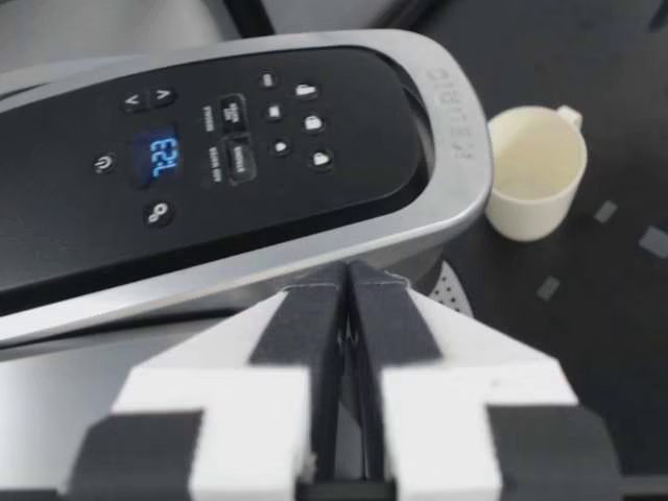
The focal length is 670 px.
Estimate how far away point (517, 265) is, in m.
0.520
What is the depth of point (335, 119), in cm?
24.5
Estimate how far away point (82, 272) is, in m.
0.228
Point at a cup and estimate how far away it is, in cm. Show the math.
Pixel: (539, 146)
Edges: (535, 239), (538, 107)
Span in the image = sqrt((538 - 535)^2 + (239 - 107)^2) = 132 px
True span: about 10.2 cm
Distance = focal length * true span / span in the image = 670 * 10.2 / 132 = 51.8 cm
